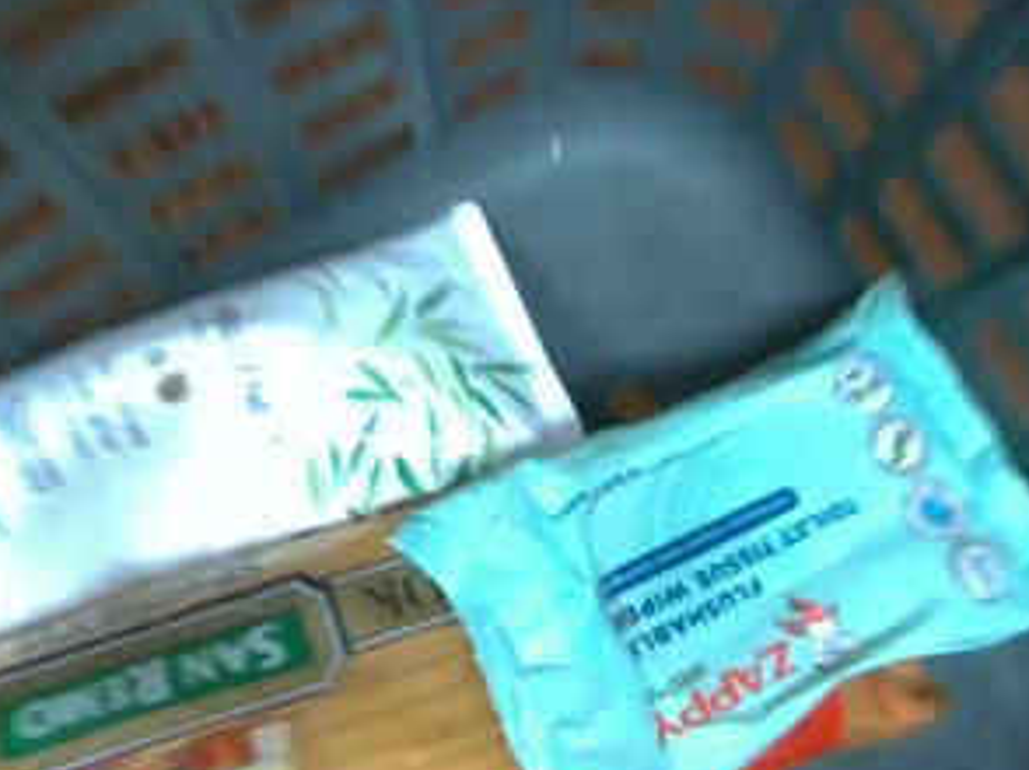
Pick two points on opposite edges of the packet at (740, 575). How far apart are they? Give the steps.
True size ~ 12.4 cm
Endpoints: (495, 699), (998, 445)
Size in the image = sqrt((998 - 495)**2 + (699 - 445)**2) = 563 px
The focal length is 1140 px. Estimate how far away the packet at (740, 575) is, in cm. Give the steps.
Depth = focal length * true size / size in the image = 1140 * 12.4 / 563 = 25.1 cm
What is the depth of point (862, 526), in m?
0.235
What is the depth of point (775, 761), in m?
0.236
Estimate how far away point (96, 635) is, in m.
0.243
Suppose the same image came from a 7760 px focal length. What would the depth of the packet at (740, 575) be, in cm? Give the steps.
Depth = focal length * true size / size in the image = 7760 * 12.4 / 563 = 170.9 cm
